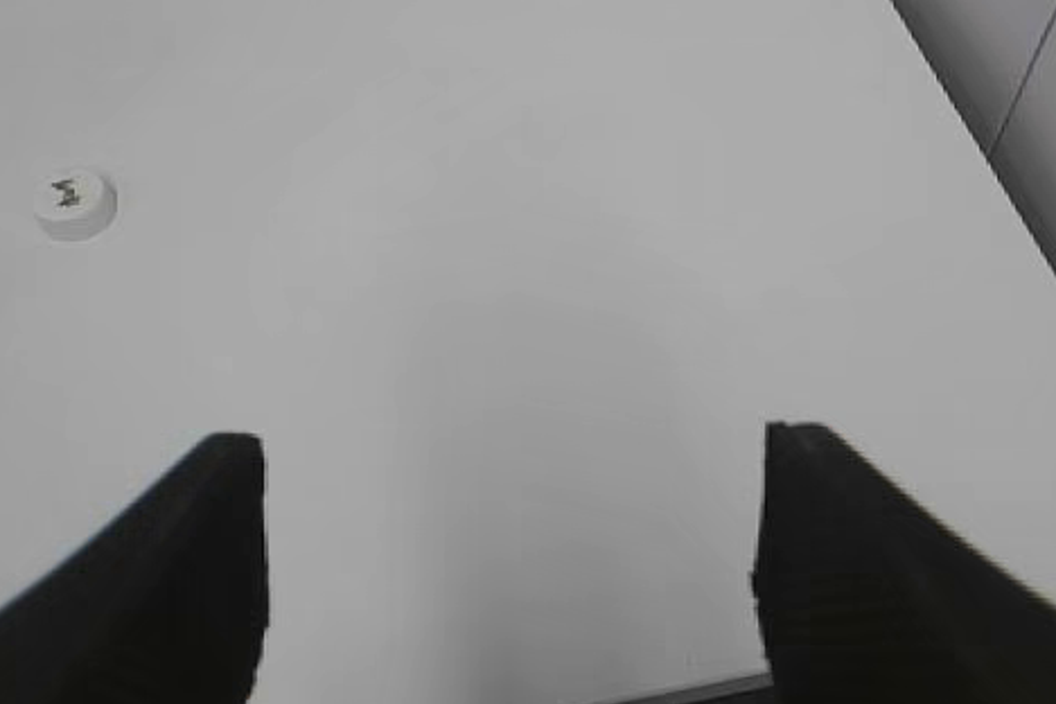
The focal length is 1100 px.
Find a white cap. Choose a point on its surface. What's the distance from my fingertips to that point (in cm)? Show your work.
Where the fingertips would meet: pixel (515, 512), depth: about 12.1 cm
White cap: pixel (77, 206), depth: about 43.2 cm
Forward = object depth - fingertip depth = 43.2 - 12.1 = 31.1 cm
Right of the fingertips: about -17.3 cm
Down from the fingertips: about -5.4 cm
Distance = sqrt(forward^2 + right^2 + down^2) = sqrt(31.1^2 + (-17.3)^2 + (-5.4)^2) = 36.0 cm
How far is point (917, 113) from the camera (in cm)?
47.1
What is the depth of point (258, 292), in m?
0.418
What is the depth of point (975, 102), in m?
0.494
